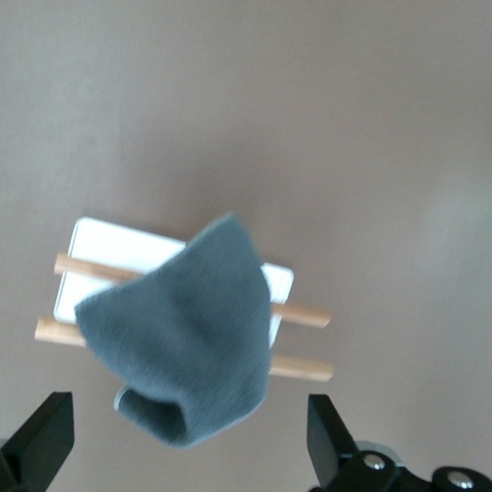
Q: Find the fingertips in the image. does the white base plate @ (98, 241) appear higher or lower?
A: higher
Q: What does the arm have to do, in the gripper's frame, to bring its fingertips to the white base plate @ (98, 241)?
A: 0.106 metres left, then 0.051 metres up, then 0.231 metres forward
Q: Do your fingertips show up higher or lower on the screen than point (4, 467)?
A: higher
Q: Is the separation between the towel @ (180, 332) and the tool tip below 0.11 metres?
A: yes
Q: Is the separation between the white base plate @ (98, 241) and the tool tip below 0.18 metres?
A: no
